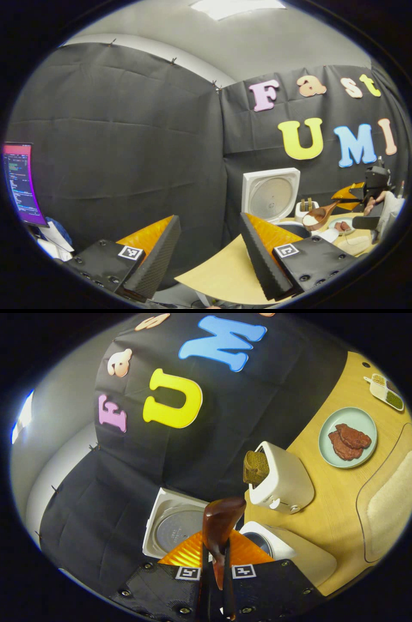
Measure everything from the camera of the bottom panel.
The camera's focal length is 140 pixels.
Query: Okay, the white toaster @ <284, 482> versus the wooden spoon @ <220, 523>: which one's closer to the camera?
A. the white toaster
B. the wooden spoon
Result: B.
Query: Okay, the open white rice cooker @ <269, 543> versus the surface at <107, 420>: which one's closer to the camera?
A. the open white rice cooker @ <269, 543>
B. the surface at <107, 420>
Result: A.
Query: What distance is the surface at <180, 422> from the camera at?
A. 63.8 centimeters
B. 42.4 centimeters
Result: A.
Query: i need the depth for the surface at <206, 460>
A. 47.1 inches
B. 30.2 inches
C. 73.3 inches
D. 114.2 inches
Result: B.
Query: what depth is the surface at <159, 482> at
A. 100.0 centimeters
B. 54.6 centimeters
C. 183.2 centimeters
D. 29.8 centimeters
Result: A.
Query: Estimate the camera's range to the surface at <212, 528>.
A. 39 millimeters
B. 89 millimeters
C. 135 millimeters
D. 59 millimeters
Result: B.
